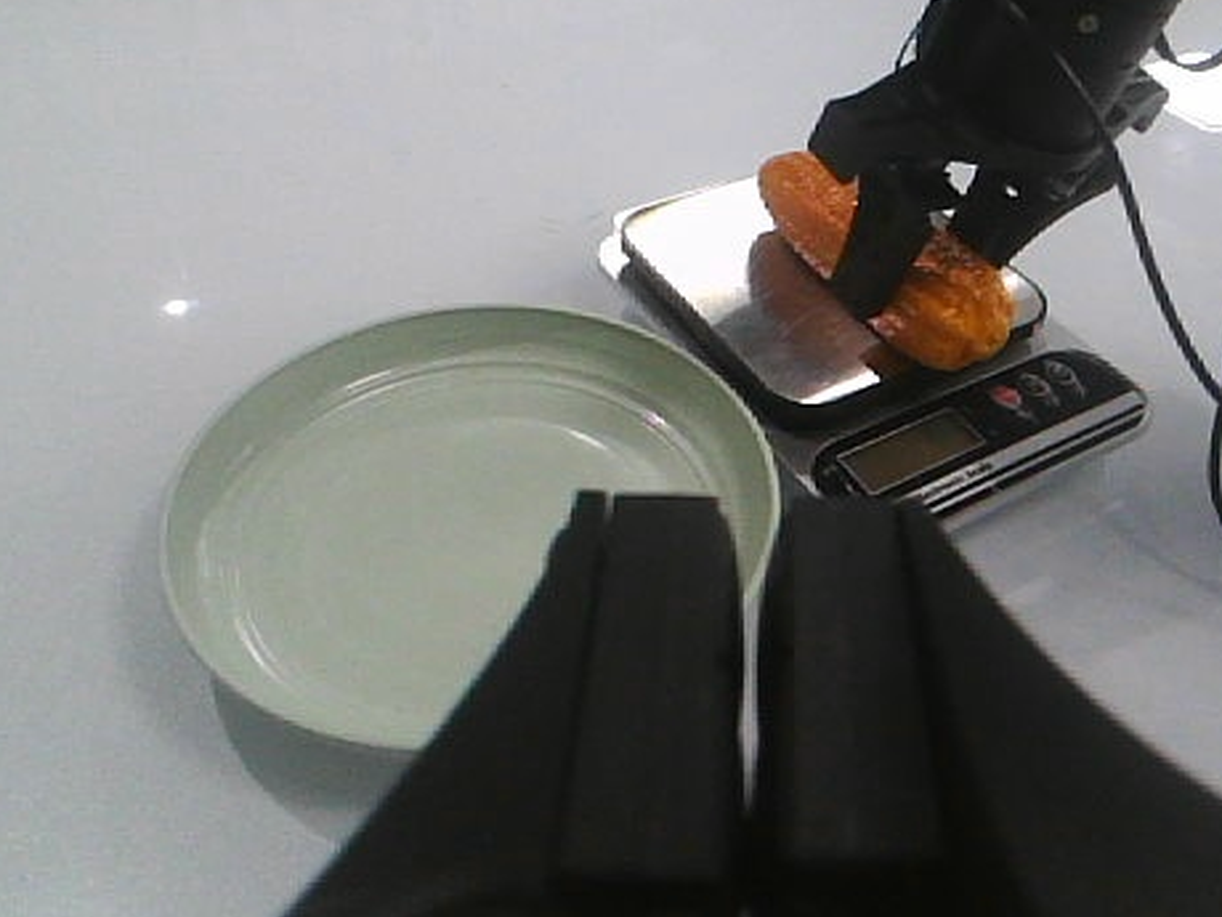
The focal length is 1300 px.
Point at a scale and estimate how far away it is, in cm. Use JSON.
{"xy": [862, 421], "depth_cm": 47.8}
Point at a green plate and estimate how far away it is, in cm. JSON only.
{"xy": [365, 516], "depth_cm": 44.5}
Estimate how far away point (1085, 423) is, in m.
0.489
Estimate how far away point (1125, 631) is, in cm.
44.4
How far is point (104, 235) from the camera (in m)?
0.584
